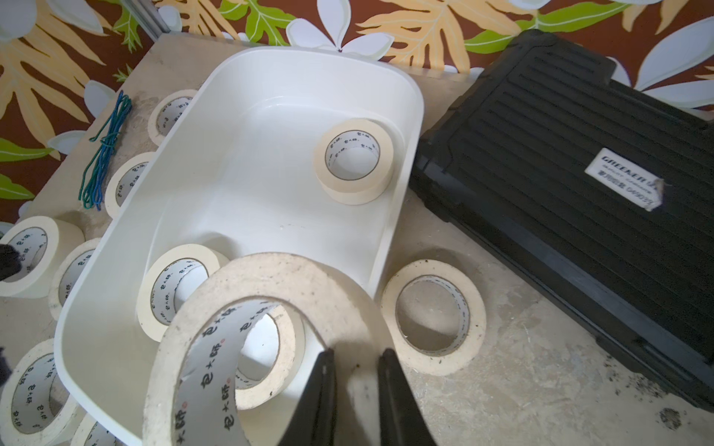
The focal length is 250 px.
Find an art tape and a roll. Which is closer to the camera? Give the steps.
Art tape: pixel (442, 361), depth: about 26.5 cm
Roll: pixel (353, 155), depth: about 40.1 cm
Comparison: 26.5 < 40.1
Closer to the camera: art tape
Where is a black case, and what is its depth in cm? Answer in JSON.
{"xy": [621, 264], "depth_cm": 23.7}
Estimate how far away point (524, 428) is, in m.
0.267
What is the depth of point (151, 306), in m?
0.320
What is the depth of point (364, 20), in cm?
44.2
